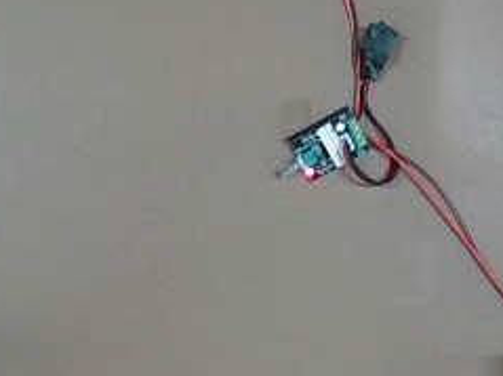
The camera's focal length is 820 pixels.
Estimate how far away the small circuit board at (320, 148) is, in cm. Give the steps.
True size ≈ 6.3 cm
Opposite edges: (280, 170), (360, 128)
Size in the image = √((360 − 280)² + (170 − 128)²) = 90 px
Distance = focal length × true size / size in the image = 820 × 6.3 / 90 = 57.4 cm
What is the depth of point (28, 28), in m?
0.56
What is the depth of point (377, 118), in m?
0.58
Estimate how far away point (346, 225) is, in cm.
58.5
